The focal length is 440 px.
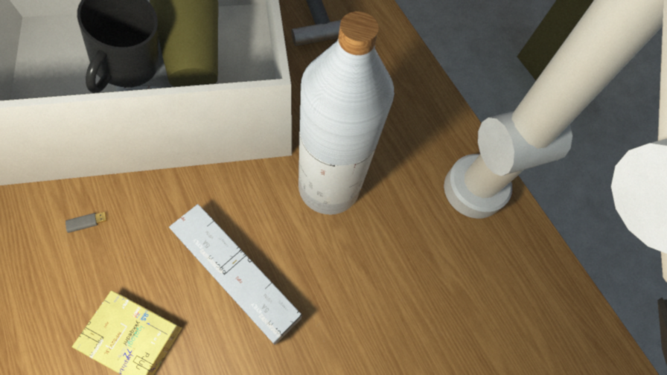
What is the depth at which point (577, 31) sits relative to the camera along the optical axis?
361mm

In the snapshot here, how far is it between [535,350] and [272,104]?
1.482 feet

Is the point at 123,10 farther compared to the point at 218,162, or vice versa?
the point at 218,162

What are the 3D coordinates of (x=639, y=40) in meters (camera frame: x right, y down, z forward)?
(0.232, -0.112, 0.331)

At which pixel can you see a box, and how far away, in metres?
(126, 337), 0.495 metres

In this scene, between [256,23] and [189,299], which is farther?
[256,23]

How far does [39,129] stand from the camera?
0.484 metres

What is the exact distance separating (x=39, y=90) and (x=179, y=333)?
0.419 meters

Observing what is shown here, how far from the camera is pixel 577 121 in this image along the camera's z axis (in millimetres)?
1757

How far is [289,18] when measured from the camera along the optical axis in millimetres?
738

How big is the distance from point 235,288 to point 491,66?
1654mm

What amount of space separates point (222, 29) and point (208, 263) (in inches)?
15.71

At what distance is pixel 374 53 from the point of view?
364 mm

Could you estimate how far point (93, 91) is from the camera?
1.631 ft

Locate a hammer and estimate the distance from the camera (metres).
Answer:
(319, 28), 0.701 metres

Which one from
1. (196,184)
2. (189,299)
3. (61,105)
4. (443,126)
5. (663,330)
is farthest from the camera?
(443,126)

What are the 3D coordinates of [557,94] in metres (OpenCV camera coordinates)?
(0.206, -0.085, 0.400)

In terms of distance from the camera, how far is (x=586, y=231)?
157.0cm

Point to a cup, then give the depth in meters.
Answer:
[188, 40], 0.546 meters

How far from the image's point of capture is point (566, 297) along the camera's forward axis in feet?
1.926
